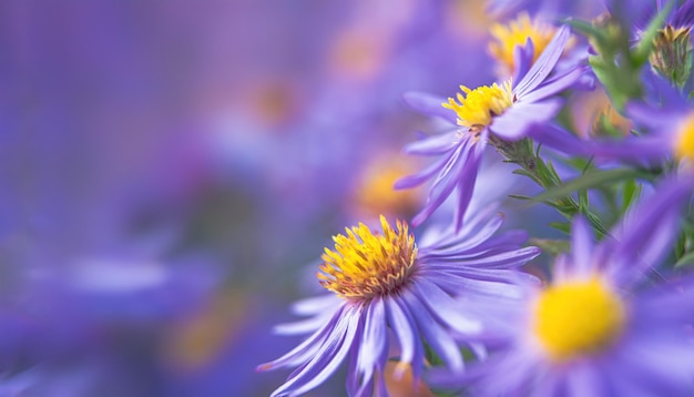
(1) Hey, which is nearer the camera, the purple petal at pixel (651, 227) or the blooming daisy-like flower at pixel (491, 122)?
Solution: the purple petal
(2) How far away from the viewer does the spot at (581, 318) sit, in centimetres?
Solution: 11.6 centimeters
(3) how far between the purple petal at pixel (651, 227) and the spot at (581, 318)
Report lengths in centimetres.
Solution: 1.1 centimeters
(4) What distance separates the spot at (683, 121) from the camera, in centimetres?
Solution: 11.9 centimeters
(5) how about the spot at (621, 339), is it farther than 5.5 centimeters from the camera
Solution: yes
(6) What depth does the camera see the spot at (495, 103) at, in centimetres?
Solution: 15.0 centimeters
